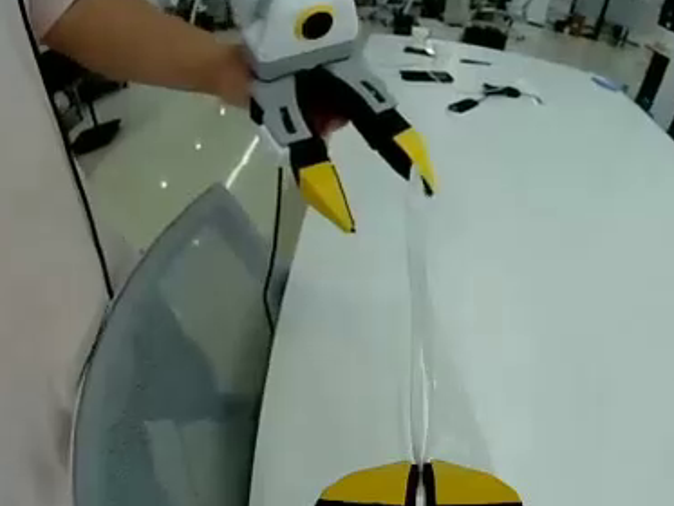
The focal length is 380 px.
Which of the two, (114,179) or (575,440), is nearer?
(575,440)

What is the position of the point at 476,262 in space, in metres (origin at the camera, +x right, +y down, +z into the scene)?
(0.205, 0.014, 0.539)

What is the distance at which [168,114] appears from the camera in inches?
118.83

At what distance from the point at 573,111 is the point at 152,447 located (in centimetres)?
132.7

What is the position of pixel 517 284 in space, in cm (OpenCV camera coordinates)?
(25.9, 4.5, 50.6)

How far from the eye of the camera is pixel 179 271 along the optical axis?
1.341 feet

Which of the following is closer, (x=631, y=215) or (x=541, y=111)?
(x=631, y=215)

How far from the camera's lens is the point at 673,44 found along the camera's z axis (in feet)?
6.506

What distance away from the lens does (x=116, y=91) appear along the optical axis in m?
3.635

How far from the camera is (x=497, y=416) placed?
37.3cm

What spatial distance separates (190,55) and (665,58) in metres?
3.708

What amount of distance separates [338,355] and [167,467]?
238mm

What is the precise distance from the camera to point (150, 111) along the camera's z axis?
3.126 metres

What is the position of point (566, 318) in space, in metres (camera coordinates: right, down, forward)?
(0.318, 0.091, 0.459)

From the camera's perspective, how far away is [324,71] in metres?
0.265

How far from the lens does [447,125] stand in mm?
853

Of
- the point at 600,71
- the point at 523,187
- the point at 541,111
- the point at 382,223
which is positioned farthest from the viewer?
the point at 600,71

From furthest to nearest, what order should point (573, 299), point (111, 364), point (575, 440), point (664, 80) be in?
1. point (664, 80)
2. point (573, 299)
3. point (575, 440)
4. point (111, 364)

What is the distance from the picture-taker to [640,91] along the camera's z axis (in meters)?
2.413

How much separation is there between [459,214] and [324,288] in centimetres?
27.0

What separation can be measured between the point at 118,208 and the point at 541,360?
7.929ft

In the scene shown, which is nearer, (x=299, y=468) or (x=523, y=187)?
(x=299, y=468)

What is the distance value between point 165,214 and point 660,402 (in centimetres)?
228.4
